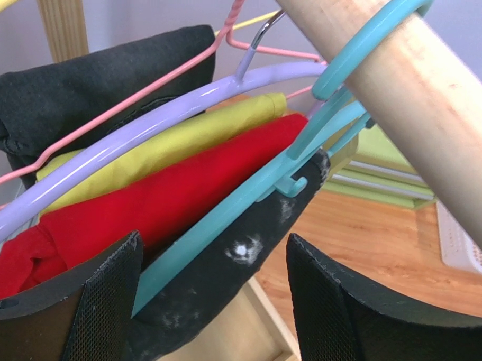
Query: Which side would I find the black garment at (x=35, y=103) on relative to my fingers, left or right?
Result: left
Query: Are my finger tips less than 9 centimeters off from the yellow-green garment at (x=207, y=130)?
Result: no
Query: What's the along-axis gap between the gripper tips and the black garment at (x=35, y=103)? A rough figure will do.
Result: 14 centimeters
